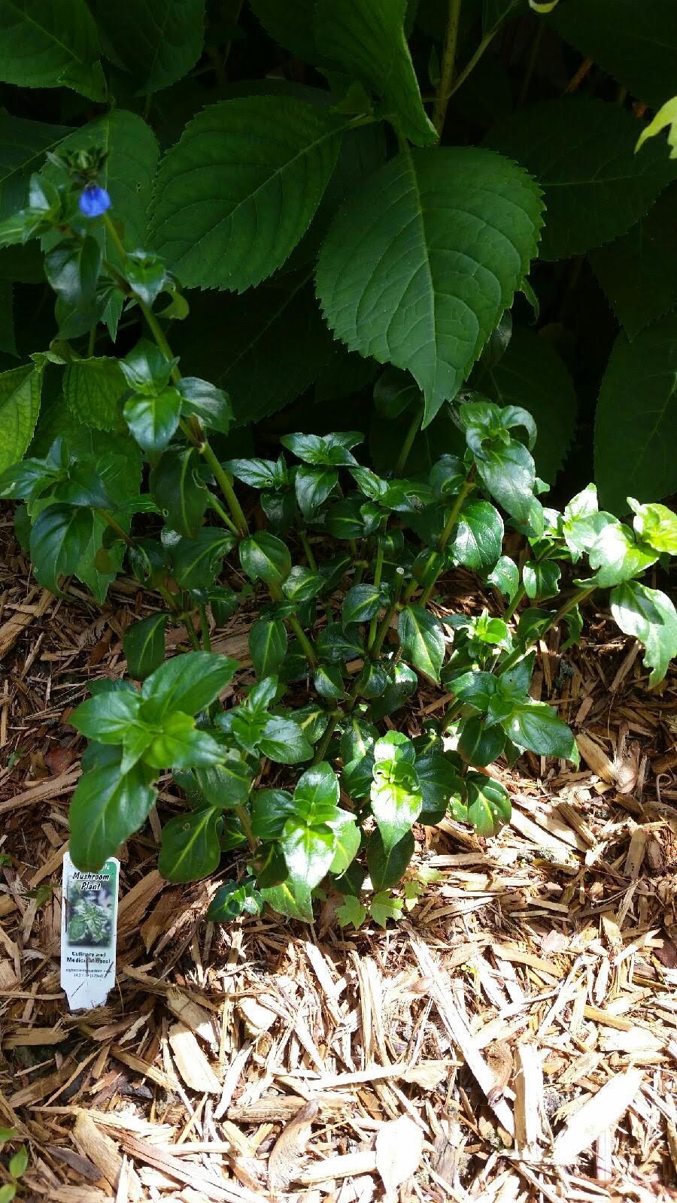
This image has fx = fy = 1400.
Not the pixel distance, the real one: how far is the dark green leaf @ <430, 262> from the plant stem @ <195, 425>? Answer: 0.255 meters
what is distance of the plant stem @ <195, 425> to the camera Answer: 0.854 meters
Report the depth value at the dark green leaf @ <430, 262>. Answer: 1.005 meters
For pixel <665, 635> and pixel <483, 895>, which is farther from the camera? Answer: pixel <483, 895>
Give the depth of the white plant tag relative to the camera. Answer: 1.030 meters
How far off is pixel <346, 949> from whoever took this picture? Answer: 1.104 meters
